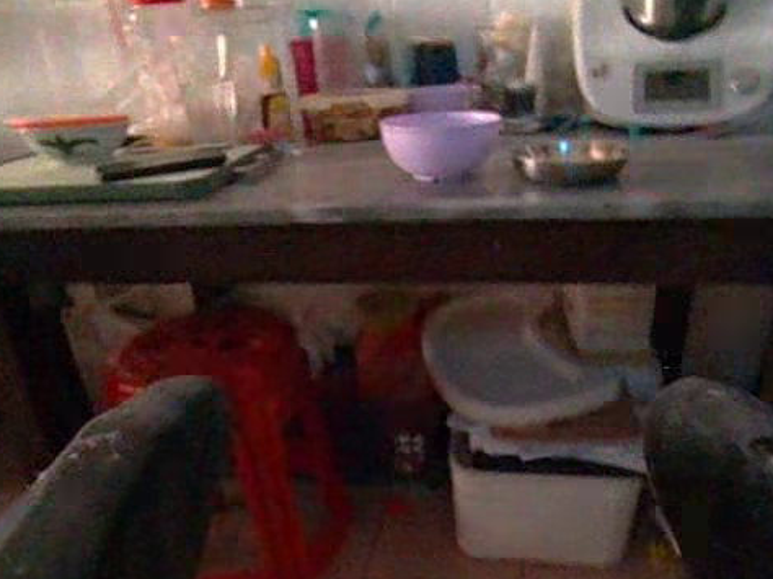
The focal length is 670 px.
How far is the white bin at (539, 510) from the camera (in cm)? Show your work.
Real span: about 29.7 cm
Endpoints: (452, 498), (632, 524)
Apparent span = sqrt((632 - 452)^2 + (524 - 498)^2) = 182 px
Distance = focal length * real span / apparent span = 670 * 29.7 / 182 = 109.3 cm
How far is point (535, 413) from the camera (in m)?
1.061
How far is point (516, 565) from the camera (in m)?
1.158
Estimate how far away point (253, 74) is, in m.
0.981
